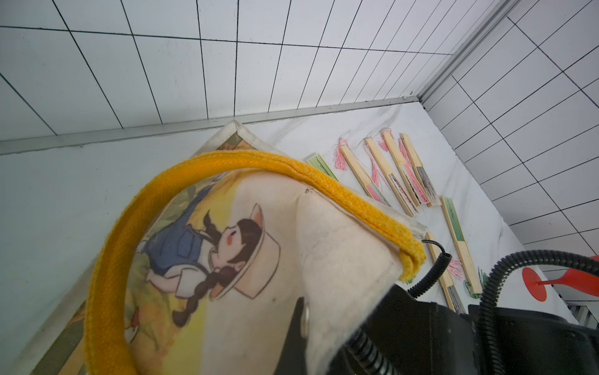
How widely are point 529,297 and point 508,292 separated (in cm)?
7.6

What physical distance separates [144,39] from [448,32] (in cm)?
67.1

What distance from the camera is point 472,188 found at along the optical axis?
60.7cm

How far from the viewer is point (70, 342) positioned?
222mm

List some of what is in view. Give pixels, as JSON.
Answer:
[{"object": "yellow handle", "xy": [227, 162]}]

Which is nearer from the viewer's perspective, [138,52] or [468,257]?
[138,52]

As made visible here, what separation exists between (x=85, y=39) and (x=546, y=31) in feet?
2.937

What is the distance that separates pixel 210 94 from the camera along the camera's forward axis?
37.1cm

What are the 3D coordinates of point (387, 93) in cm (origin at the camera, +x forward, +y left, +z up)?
(65.2, -23.9, 27.6)

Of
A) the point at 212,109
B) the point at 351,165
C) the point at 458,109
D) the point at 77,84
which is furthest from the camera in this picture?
the point at 458,109

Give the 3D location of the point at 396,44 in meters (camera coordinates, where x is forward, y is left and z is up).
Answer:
(0.492, -0.201, 0.316)

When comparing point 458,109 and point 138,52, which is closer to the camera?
point 138,52

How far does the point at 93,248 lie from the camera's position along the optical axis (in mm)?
262

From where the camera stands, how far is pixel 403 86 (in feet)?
2.182

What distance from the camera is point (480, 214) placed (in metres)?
0.570

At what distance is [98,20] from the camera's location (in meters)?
0.236

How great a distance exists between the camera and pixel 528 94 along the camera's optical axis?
0.556 meters

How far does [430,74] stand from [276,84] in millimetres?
547
